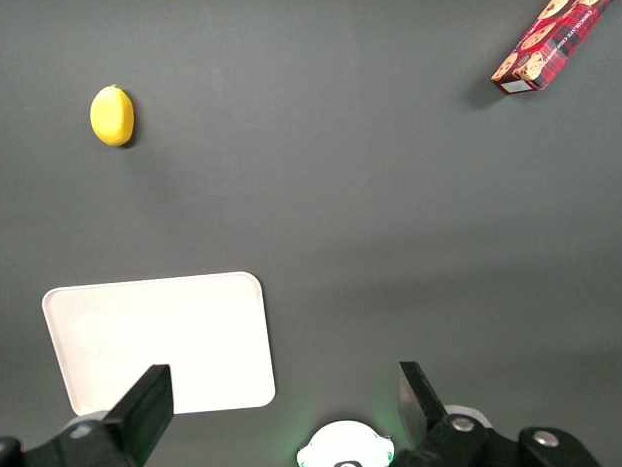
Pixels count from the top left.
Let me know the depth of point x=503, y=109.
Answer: roughly 54.3 cm
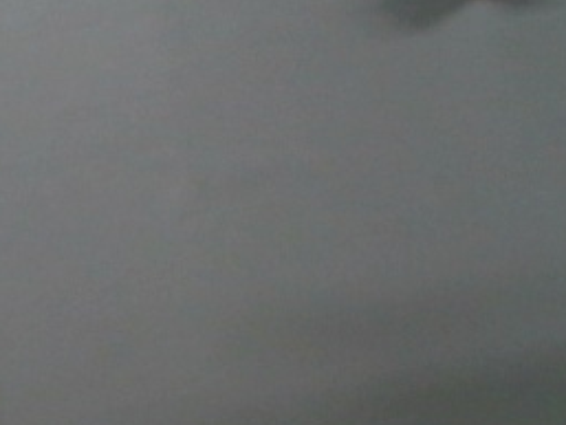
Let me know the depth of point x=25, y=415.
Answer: roughly 59.0 cm
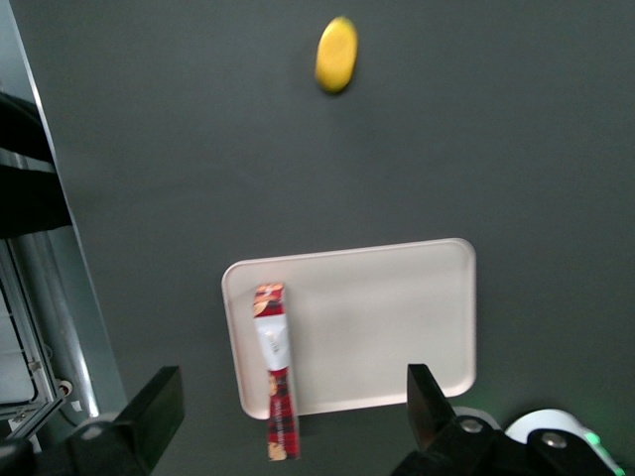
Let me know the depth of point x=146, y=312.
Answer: roughly 57.2 cm
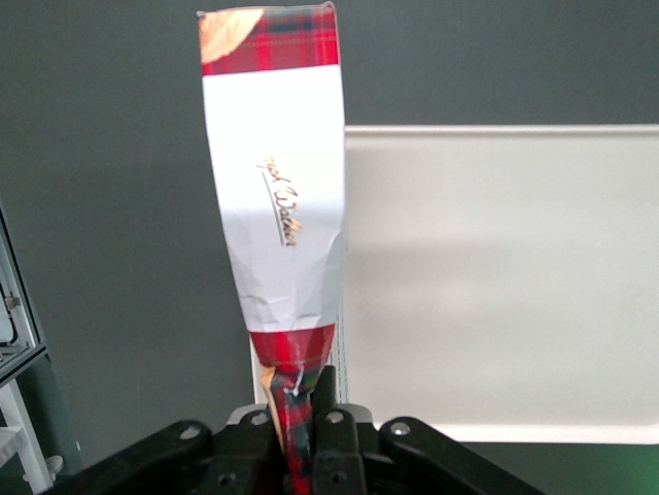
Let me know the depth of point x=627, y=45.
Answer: roughly 27.2 cm
